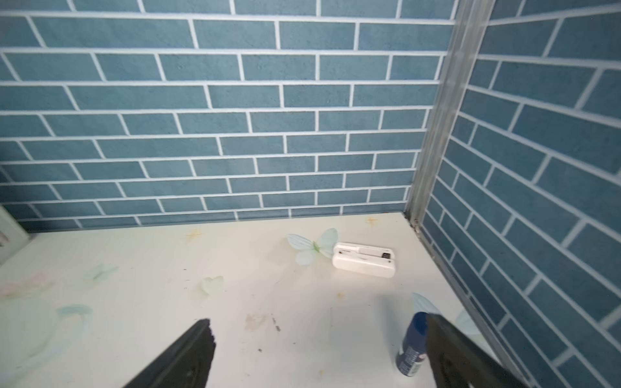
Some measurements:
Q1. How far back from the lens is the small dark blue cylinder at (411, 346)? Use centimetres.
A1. ~22.5 centimetres

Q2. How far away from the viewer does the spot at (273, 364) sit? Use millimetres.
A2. ~270 millimetres

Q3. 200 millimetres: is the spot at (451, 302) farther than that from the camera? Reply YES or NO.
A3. YES

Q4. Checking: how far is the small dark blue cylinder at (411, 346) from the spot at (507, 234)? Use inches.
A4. ~9.0 inches

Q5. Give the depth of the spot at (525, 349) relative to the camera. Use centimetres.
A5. ~30.1 centimetres

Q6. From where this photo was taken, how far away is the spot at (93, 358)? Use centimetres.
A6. ~27.4 centimetres

